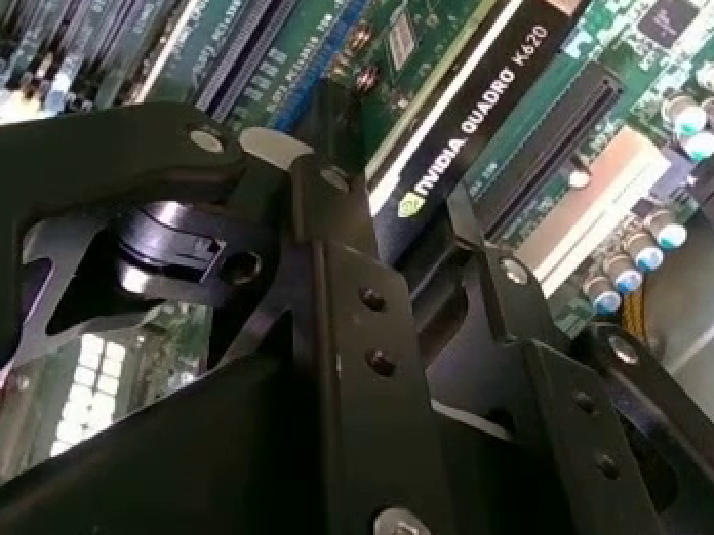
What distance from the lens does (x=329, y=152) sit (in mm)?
125

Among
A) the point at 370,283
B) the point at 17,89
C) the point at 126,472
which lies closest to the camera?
the point at 126,472

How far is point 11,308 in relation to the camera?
70 mm

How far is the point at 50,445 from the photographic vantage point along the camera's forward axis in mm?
191

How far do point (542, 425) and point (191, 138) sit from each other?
56 mm

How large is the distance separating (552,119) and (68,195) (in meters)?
0.15

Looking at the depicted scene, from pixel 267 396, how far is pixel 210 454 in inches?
0.43

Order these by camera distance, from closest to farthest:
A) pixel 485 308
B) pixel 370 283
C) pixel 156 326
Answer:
pixel 370 283
pixel 485 308
pixel 156 326

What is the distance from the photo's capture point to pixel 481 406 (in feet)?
0.35

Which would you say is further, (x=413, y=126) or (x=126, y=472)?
(x=413, y=126)

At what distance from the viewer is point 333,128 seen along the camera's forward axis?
13.3cm

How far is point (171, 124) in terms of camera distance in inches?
4.18

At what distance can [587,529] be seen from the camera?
3.06 inches

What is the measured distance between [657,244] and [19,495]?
7.95 inches

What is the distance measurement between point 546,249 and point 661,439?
0.379ft

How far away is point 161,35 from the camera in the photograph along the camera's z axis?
7.32 inches

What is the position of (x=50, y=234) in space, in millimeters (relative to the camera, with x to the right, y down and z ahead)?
(-32, -3, 85)

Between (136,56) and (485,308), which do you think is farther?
(136,56)

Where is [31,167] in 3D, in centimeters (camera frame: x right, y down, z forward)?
(-3.5, -1.1, 8.5)

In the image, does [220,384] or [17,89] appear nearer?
[220,384]

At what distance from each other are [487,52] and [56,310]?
0.07 metres

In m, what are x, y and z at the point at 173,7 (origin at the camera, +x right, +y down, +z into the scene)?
(-0.043, -0.060, 0.182)

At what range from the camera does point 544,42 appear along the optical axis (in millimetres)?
119
